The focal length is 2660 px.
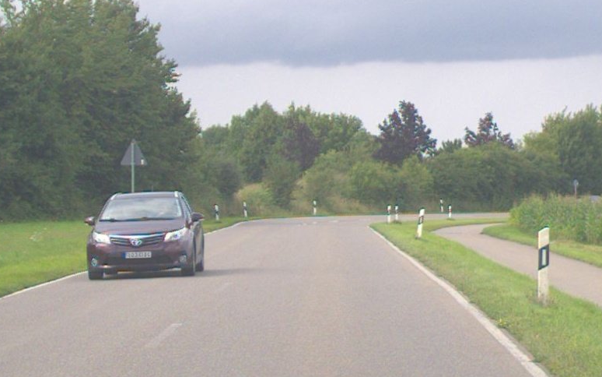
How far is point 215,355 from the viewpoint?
22371 mm

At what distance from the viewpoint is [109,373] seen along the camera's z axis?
2050 centimetres

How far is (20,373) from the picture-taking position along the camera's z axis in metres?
20.8

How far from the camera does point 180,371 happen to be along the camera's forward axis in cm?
2030

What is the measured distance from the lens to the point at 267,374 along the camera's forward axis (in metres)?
20.0
